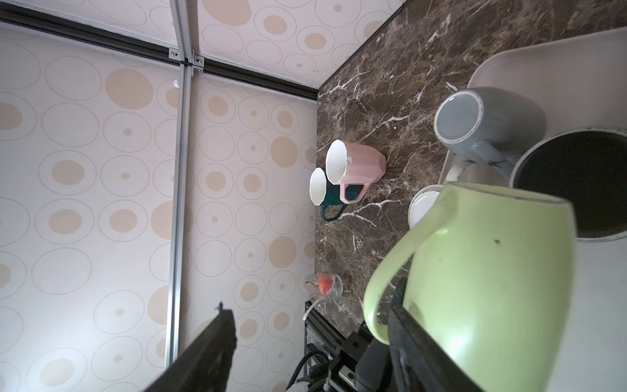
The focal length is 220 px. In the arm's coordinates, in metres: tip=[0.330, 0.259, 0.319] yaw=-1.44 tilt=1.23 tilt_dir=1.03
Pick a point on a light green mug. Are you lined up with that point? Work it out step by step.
Light green mug: at (490, 244)
Where the gripper would land if lowered straight down: (582, 267)
Error right in the image ≈ 0.027 m, after correcting for the viewing angle (in raw pixels, the point is left of the landing spot)
Error up in the image ≈ 0.029 m
Image right, in the arm's axes = (cos(yaw), sin(yaw)) = (cos(-1.44), sin(-1.44)) = (0.130, -0.991)
Image up, in the arm's axes = (-sin(yaw), cos(yaw)) = (0.991, 0.130)
Move = error right × image right + error up × image up = 0.027 × (0.130, -0.991) + 0.029 × (0.991, 0.130) = (0.032, -0.023) m
Target = tip + move = (0.330, 0.259) + (0.032, -0.023) = (0.362, 0.236) m
Length of the move = √(0.032² + (-0.023)²) = 0.039 m
Lined up (within 0.02 m)? 0.039 ≥ 0.02, so no
